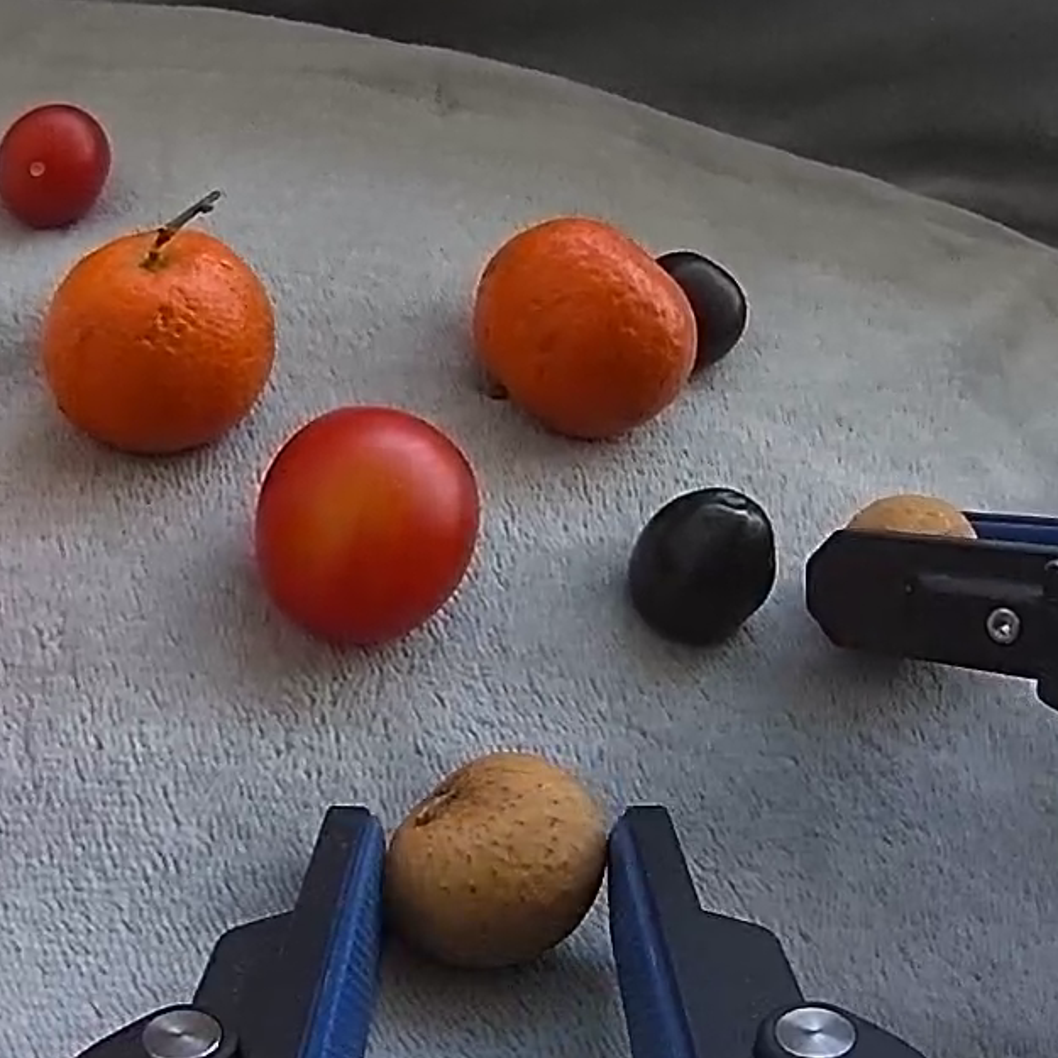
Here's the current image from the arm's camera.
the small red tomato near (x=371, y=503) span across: 31 mm.
